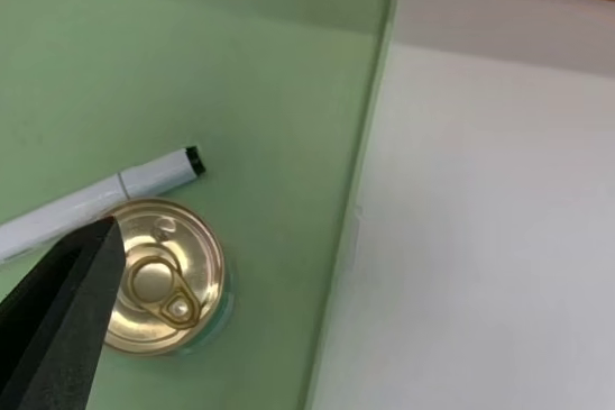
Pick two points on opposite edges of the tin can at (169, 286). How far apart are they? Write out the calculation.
Real size ≈ 6.3 cm
Edges: (167, 354), (172, 202)
Size in pixels = √((172 - 167)² + (354 - 202)²) = 152 px
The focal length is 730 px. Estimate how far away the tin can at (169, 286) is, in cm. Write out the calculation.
Depth = focal length · real size / size in pixels = 730 · 6.3 / 152 = 30.3 cm
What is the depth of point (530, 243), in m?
0.332
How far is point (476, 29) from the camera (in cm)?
35.6
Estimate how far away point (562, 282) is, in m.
0.327
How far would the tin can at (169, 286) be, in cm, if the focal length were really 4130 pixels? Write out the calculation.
Depth = focal length · real size / size in pixels = 4130 · 6.3 / 152 = 171.2 cm
